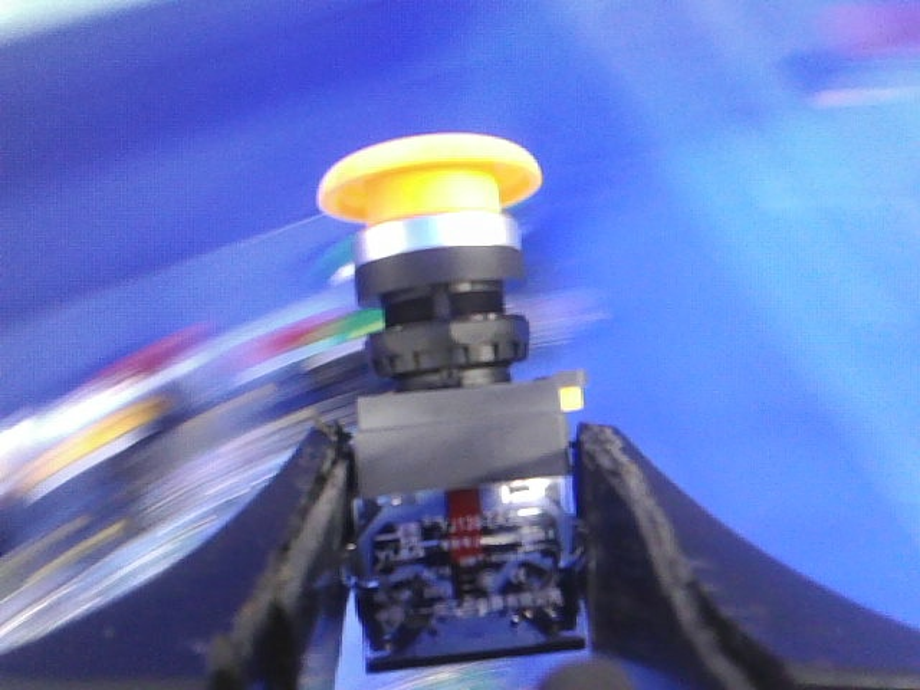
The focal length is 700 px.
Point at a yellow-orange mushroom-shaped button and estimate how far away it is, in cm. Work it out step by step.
Position in the image: (426, 173)
Opposite edges: (319, 188), (538, 165)
Size in pixels = √((538 − 319)² + (188 − 165)²) = 220 px
True size ≈ 3.5 cm
Distance = focal length × true size / size in pixels = 700 × 3.5 / 220 = 11.1 cm
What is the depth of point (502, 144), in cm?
10.8
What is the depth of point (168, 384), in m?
0.34
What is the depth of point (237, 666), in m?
0.06
